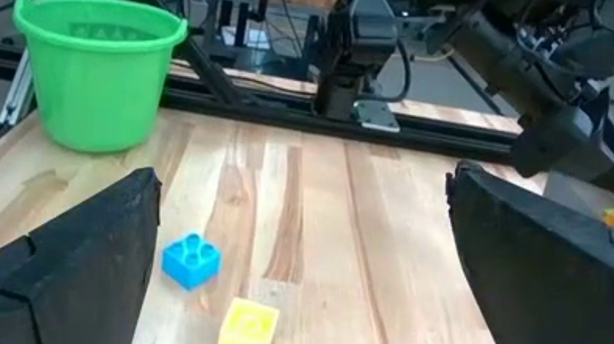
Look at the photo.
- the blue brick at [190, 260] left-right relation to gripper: left
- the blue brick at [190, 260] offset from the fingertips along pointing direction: 216 mm
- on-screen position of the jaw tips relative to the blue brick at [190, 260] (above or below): above
